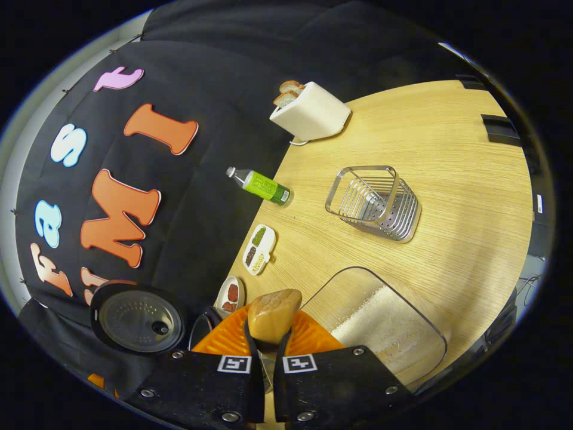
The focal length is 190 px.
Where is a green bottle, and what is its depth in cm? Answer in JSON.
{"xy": [263, 185], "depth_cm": 50.4}
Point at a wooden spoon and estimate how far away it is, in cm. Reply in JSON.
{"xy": [274, 316], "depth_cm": 9.5}
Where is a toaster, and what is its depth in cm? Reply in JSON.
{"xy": [311, 110], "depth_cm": 37.6}
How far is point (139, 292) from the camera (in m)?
0.291
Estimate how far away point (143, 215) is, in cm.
61.6
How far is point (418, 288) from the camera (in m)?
0.171
